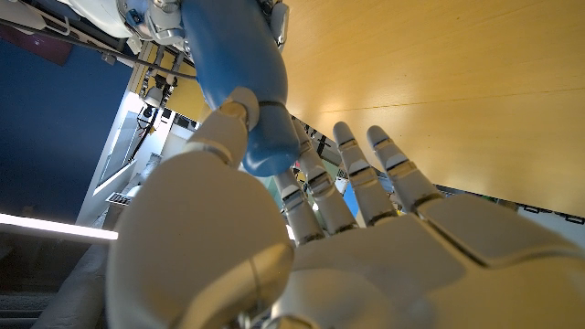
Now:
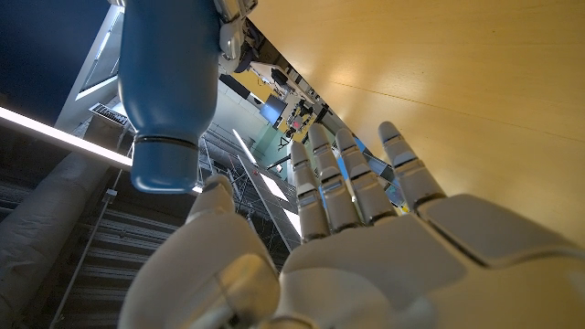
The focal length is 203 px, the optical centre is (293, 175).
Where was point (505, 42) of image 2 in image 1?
[472, 24]
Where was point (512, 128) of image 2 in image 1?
[509, 98]
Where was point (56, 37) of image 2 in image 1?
[75, 145]
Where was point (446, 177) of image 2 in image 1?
[459, 172]
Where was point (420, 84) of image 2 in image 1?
[406, 87]
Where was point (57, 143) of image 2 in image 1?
[78, 239]
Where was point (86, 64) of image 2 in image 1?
[100, 161]
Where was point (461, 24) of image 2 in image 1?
[426, 22]
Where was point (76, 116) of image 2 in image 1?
[94, 210]
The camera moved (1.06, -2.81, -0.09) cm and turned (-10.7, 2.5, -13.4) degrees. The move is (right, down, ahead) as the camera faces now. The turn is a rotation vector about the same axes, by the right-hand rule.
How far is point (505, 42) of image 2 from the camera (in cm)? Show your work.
In image 1: (472, 24)
Lens distortion: small, but non-square pixels can throw off triangulation
Depth: about 28.8 cm
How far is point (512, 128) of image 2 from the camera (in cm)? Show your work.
In image 1: (509, 98)
Lens distortion: small, but non-square pixels can throw off triangulation
Depth: about 41.3 cm
